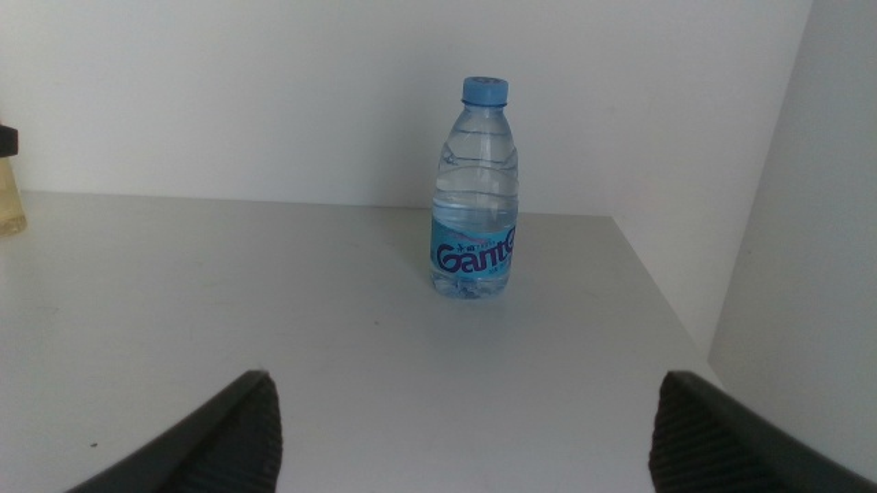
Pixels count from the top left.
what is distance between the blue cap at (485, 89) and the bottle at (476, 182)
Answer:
approx. 6.9cm
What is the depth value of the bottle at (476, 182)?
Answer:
approx. 46.9cm
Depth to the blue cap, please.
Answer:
approx. 45.7cm
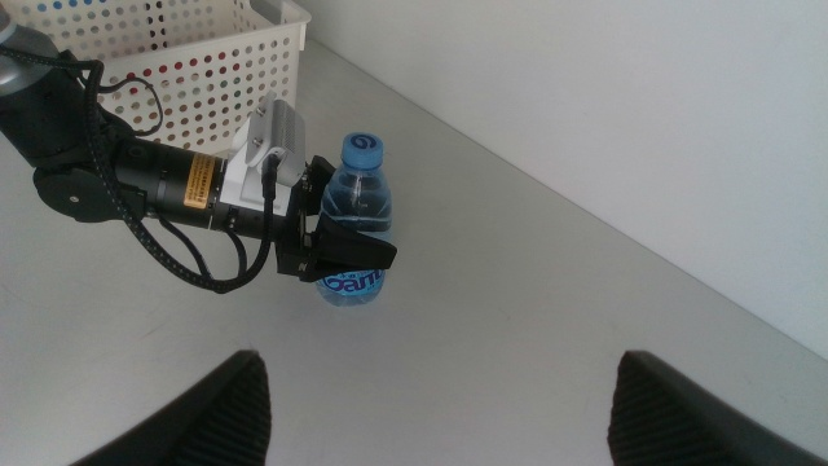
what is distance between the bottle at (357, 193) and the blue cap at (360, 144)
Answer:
approx. 3.8cm
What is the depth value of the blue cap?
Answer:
approx. 44.6cm
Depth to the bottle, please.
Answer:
approx. 45.5cm
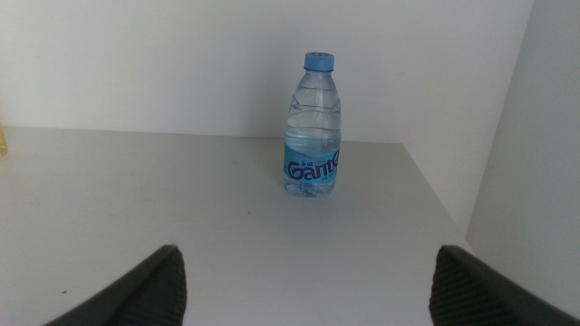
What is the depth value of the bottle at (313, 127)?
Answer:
approx. 47.2cm
